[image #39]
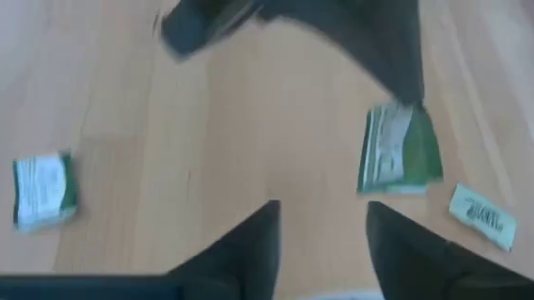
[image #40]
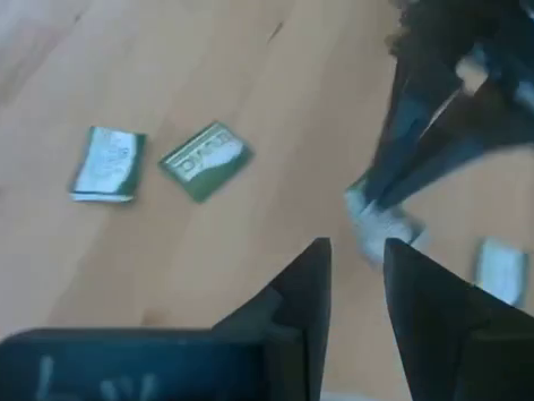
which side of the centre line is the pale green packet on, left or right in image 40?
Left

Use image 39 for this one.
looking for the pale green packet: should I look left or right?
Right

